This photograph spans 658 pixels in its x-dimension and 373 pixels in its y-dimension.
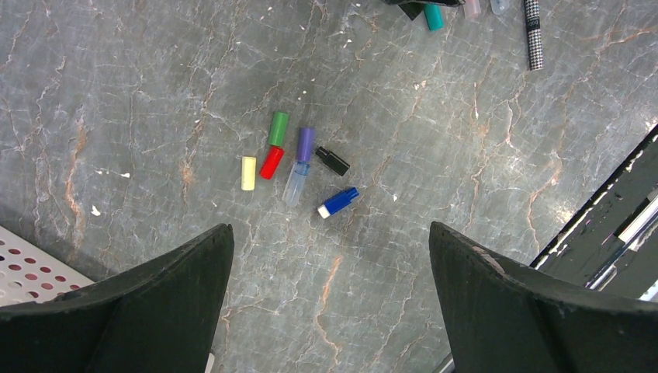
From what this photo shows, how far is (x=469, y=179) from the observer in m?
0.330

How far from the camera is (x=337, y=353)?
1.172ft

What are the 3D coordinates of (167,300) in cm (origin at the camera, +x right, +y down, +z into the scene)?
(-4.5, 3.0, 8.9)

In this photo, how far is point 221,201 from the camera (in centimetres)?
32.2

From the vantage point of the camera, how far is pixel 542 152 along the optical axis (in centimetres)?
32.8

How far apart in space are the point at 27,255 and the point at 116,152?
121mm

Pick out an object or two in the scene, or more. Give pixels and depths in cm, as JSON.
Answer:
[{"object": "purple cap", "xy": [305, 143], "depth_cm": 30.7}, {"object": "blue cap", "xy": [338, 202], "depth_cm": 31.6}, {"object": "yellow cap", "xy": [248, 172], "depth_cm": 31.0}, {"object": "black cap", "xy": [332, 161], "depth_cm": 31.1}, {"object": "red cap", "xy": [271, 162], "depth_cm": 30.9}, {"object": "green cap", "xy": [278, 128], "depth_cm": 30.2}]

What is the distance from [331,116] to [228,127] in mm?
96

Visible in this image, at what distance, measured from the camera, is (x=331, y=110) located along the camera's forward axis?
0.312 m

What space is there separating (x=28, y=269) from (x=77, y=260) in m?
0.039

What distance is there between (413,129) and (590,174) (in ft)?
0.619

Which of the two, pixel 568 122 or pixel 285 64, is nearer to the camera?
pixel 285 64

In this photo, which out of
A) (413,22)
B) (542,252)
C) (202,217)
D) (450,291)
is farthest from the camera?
(542,252)

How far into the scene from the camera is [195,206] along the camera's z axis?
1.056ft

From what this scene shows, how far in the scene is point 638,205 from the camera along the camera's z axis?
34.3cm

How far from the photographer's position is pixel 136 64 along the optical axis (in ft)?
0.973

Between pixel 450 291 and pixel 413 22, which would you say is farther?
pixel 413 22

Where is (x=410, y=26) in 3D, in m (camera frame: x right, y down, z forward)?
(0.069, -0.145, 0.302)
